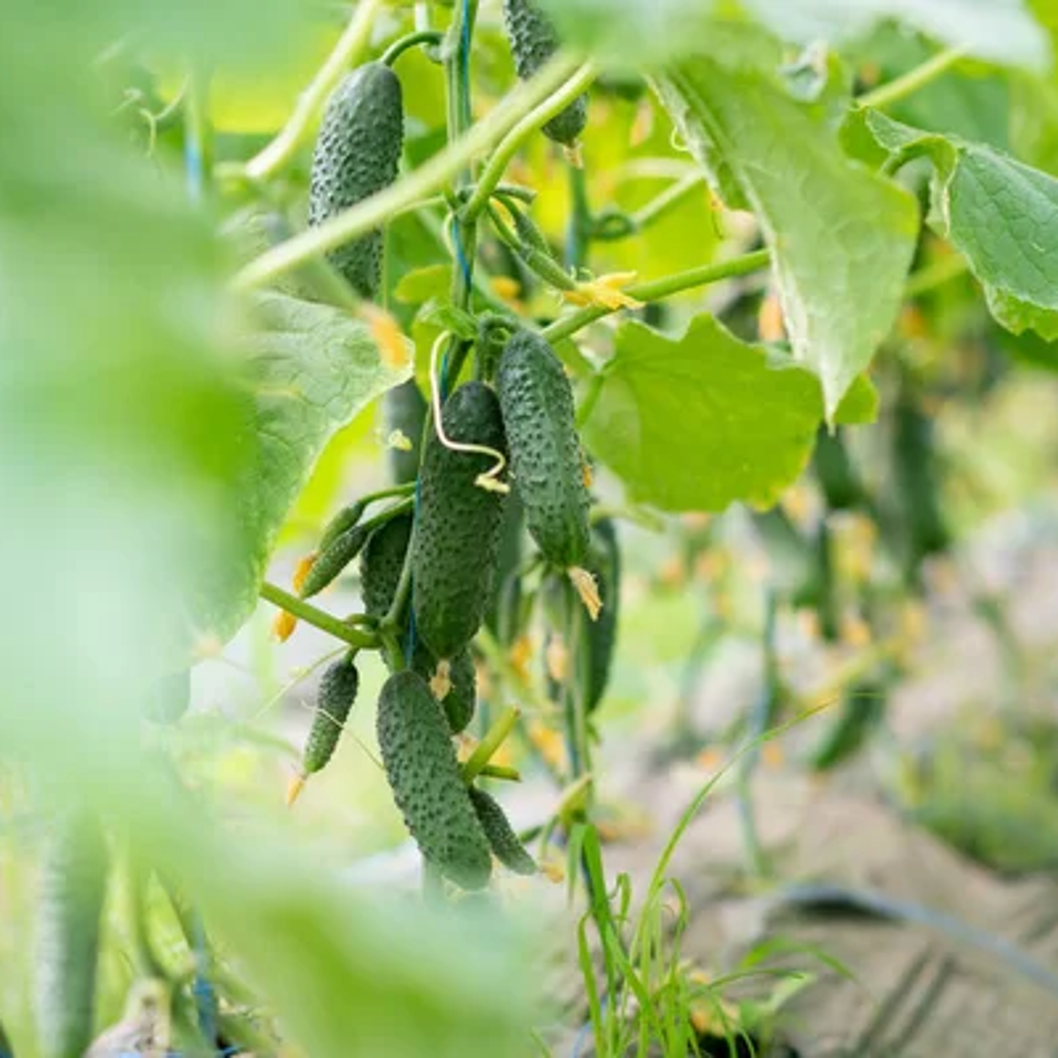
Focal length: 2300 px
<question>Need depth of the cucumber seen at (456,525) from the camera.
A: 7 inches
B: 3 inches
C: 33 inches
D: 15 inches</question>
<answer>C</answer>
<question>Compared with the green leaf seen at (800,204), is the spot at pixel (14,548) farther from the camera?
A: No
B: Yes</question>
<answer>A</answer>
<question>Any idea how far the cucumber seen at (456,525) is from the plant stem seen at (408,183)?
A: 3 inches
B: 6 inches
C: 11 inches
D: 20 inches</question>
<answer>B</answer>
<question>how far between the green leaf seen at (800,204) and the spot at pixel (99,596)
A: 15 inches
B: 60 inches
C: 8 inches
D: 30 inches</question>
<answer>A</answer>
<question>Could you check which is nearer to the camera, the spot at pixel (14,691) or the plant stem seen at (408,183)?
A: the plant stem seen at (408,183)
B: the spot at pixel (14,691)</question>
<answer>B</answer>
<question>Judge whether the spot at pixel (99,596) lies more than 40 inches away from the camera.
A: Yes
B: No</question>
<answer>B</answer>
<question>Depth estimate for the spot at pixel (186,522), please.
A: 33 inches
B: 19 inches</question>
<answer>B</answer>
